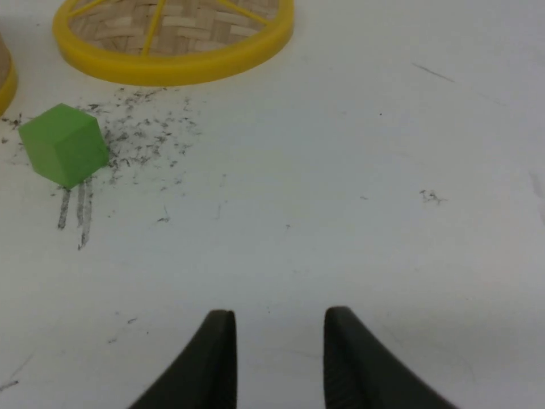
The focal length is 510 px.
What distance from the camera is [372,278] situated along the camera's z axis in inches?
10.79

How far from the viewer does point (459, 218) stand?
0.305 meters

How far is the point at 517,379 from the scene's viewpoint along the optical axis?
0.233 metres

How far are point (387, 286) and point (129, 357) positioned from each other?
134 mm

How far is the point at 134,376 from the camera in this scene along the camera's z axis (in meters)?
0.233

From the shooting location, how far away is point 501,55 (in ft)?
1.440

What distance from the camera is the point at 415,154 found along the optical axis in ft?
1.143

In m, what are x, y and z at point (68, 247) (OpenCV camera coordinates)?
(-0.116, 0.024, 0.290)

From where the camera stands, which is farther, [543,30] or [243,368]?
[543,30]

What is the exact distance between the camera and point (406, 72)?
423 mm

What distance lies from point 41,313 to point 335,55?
0.313 metres

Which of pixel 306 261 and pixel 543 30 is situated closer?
pixel 306 261

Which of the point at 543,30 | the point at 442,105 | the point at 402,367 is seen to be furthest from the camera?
the point at 543,30

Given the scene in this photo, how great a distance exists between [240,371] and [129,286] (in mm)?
78

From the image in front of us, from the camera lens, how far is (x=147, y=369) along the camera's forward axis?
9.28 inches

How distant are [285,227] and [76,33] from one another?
27.2 centimetres

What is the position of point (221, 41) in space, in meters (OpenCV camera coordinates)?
(-0.042, -0.134, 0.424)

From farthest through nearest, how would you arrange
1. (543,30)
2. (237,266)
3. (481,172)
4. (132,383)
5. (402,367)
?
1. (543,30)
2. (481,172)
3. (237,266)
4. (132,383)
5. (402,367)

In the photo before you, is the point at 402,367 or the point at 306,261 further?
the point at 306,261

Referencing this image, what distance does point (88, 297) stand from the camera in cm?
26.5

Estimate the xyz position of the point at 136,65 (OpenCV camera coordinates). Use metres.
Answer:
(-0.106, -0.108, 0.402)

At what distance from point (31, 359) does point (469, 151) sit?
0.949 feet

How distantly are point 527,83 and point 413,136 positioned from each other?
118 millimetres
